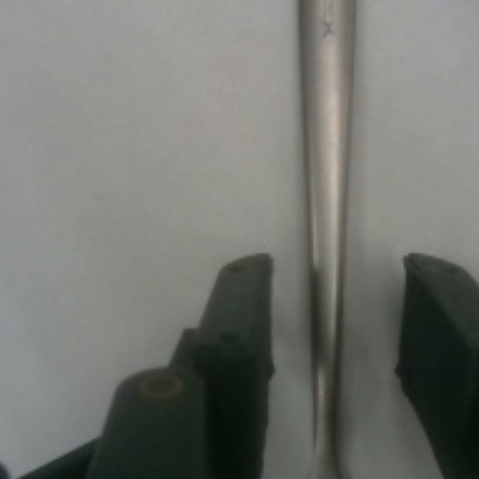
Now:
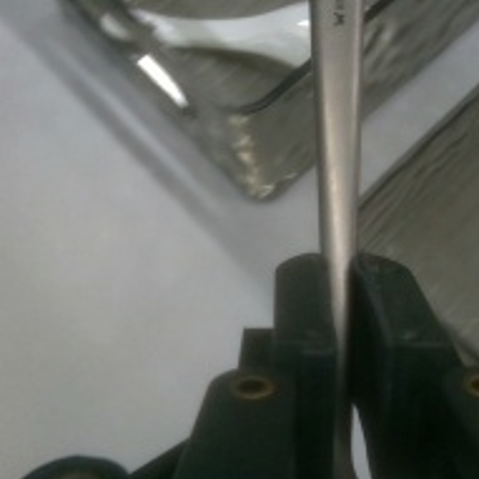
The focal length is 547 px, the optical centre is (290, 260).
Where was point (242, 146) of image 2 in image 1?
out of view
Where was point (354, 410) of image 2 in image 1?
on the gripper
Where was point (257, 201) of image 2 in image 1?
out of view
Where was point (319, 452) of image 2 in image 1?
on the gripper
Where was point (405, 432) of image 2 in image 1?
on the gripper
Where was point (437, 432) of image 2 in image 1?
on the gripper
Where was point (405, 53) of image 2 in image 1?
out of view
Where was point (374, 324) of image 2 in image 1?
on the gripper
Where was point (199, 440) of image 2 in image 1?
on the gripper
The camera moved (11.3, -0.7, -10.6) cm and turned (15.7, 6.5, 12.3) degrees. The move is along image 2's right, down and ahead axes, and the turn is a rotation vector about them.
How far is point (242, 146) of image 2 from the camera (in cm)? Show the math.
In image 1: out of view, so can't triangulate
Depth ≈ 18.9 cm
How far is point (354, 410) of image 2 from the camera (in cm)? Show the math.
In image 1: it moves with the camera, so can't triangulate
Depth ≈ 9.0 cm
